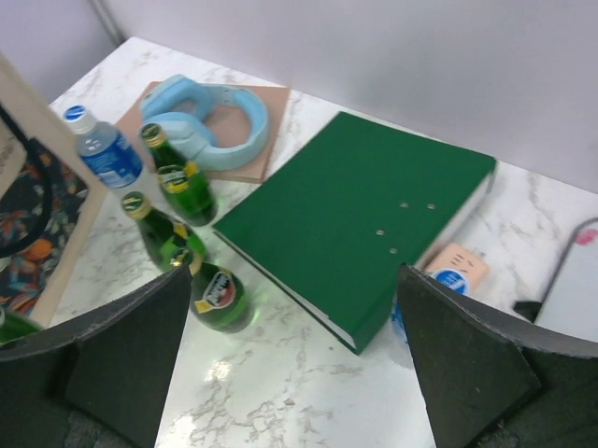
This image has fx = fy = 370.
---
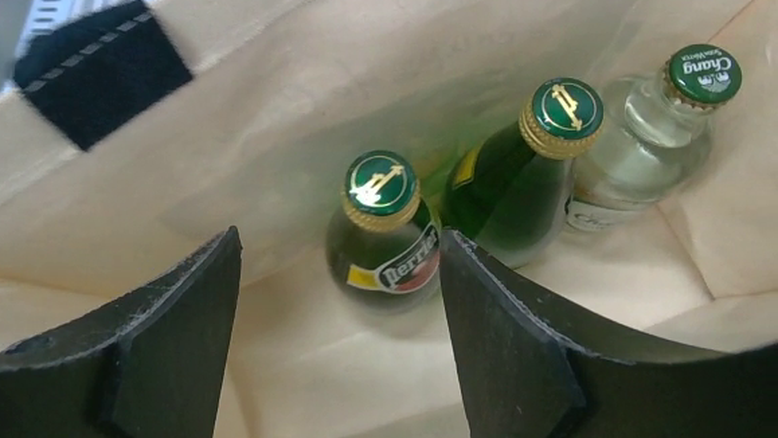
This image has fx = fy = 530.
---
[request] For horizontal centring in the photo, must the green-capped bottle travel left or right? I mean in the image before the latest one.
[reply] right
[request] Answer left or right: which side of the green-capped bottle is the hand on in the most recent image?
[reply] left
